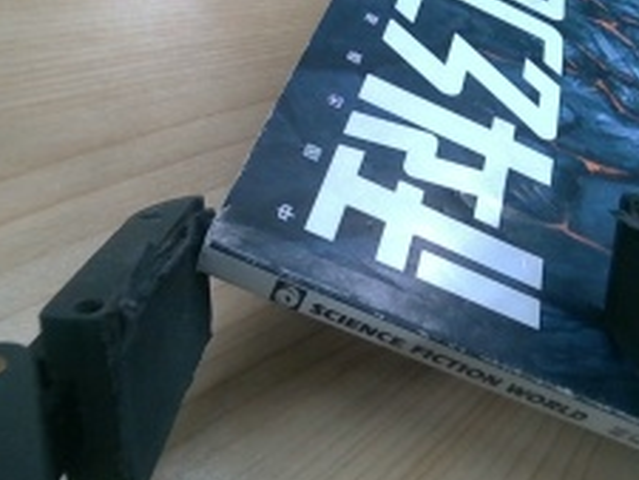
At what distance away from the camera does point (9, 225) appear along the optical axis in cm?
13.5

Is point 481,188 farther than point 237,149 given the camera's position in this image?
No

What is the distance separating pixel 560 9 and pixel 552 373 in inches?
3.99

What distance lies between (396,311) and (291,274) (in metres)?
0.018

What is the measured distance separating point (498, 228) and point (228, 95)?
96 millimetres

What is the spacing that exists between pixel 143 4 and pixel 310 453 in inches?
5.29

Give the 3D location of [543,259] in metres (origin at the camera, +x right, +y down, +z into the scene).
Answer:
(0.038, 0.003, 0.103)

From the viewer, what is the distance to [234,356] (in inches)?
5.33

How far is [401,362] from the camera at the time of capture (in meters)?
0.147

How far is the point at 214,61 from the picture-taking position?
0.585 feet

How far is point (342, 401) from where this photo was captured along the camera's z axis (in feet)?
0.451

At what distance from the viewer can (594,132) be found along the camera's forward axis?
129 mm

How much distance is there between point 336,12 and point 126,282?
7.8 centimetres

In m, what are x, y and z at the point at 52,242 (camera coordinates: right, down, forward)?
(-0.058, 0.000, 0.136)

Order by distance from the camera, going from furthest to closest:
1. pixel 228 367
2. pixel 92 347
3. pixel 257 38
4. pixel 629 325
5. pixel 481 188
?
pixel 257 38 → pixel 228 367 → pixel 481 188 → pixel 629 325 → pixel 92 347

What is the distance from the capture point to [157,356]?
0.076 metres

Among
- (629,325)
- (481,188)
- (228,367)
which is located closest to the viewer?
(629,325)

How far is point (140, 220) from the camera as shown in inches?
3.40

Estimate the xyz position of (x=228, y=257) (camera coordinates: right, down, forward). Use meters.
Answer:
(-0.011, 0.002, 0.078)

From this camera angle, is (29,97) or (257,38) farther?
(257,38)

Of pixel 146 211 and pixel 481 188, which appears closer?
pixel 146 211

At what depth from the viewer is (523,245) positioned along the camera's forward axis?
10.6 centimetres

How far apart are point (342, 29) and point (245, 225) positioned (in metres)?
0.060
